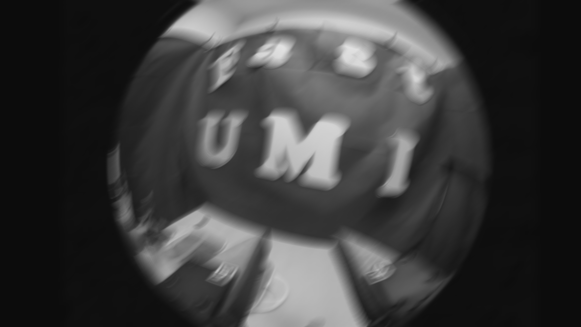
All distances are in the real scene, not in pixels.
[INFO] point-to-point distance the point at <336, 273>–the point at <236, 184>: 0.691 metres.
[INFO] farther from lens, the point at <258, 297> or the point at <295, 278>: The point at <295, 278>.
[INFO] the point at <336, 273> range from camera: 0.515 metres.
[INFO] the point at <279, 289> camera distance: 0.408 metres.
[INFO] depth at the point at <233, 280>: 0.062 metres.
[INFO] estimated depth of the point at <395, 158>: 0.604 metres.
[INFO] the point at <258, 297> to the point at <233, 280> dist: 0.475 metres.
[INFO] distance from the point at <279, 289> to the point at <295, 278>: 0.096 metres.
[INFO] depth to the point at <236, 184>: 0.812 metres.
